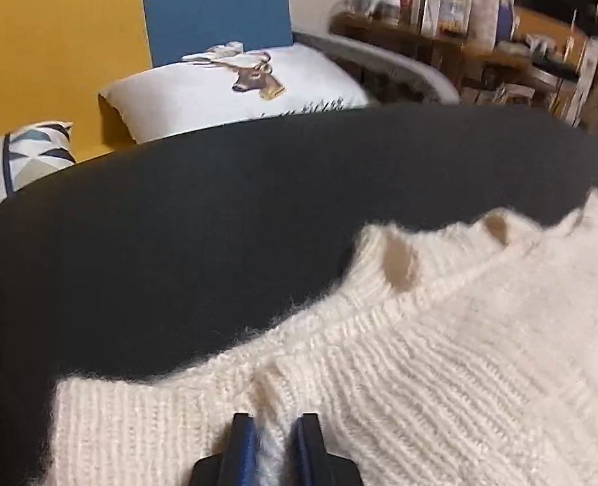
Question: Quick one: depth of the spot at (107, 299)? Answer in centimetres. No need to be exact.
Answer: 19

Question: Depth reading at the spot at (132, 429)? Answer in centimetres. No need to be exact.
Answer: 10

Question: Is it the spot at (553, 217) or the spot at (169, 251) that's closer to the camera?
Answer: spot at (169, 251)

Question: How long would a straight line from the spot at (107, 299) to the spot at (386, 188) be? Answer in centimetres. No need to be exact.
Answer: 21

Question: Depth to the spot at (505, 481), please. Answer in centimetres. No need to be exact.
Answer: 9

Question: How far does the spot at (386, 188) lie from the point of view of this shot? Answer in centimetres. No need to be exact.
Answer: 29

